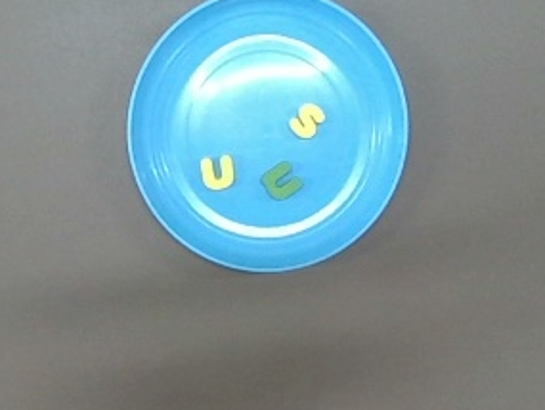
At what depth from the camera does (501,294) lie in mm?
578

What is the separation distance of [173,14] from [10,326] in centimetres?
26.5

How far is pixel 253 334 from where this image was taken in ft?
1.867

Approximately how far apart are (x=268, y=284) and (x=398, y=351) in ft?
0.377

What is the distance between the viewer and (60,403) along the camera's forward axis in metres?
0.566

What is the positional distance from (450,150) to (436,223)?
0.179ft

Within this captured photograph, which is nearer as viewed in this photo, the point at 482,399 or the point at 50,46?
the point at 50,46

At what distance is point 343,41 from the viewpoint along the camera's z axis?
0.535 meters

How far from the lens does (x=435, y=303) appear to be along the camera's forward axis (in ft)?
1.888

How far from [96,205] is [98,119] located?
0.208 ft

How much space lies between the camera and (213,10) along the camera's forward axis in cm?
52.4

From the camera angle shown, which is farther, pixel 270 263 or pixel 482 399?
pixel 482 399

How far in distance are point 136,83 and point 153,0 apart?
6.5 centimetres

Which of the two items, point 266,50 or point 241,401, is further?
point 241,401

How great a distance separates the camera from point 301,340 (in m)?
0.572

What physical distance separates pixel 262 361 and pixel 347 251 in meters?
0.107

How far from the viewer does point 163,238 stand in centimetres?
55.7

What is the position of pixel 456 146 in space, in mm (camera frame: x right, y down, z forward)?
(134, -42, 563)

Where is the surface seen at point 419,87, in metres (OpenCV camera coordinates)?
(0.106, -0.084, 0.557)

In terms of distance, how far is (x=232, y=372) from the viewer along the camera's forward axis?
0.572m

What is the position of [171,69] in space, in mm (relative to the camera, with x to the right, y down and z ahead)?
(-73, -94, 532)
